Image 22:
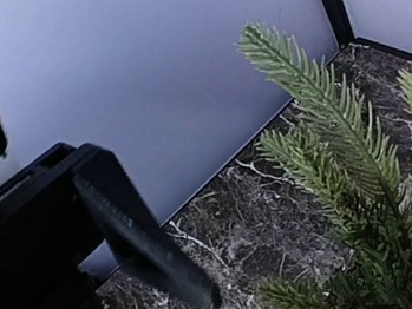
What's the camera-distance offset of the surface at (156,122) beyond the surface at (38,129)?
Roughly 10.7 cm.
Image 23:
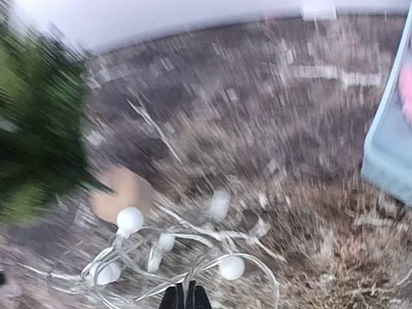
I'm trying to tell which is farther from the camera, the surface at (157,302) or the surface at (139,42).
The surface at (139,42) is the more distant one.
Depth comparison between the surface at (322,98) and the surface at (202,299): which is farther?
The surface at (322,98) lies farther out.
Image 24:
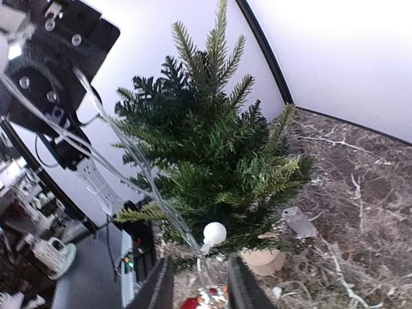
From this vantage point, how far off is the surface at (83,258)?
It's 73.1 cm away.
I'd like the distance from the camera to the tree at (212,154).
24.3 cm or so.
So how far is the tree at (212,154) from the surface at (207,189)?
Approximately 3.9 cm.
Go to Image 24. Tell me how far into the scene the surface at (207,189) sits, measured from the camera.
Maybe 23.0 cm.
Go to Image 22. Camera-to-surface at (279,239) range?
Roughly 58.4 cm.
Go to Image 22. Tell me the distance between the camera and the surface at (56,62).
Roughly 54.5 cm from the viewpoint.
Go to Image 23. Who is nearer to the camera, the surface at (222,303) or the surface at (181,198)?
The surface at (222,303), by the look of it.
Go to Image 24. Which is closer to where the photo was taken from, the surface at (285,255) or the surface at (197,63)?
The surface at (197,63) is the nearer one.
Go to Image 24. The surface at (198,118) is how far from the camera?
The camera is 21.3 cm from the surface at (198,118).
